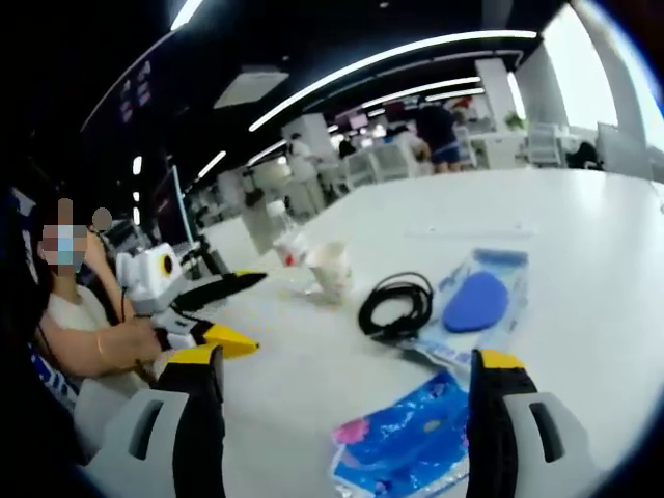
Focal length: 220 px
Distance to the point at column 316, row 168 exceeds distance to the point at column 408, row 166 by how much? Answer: About 46.2 in.
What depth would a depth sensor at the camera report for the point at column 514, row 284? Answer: About 8.9 in.
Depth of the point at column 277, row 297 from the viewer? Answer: About 17.1 in.
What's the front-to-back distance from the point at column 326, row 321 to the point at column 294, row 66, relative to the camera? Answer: About 86.7 in.
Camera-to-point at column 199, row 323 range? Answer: About 6.5 in.
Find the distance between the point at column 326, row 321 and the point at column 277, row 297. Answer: About 6.1 in.
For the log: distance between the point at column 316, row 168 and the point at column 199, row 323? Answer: About 145.2 in.
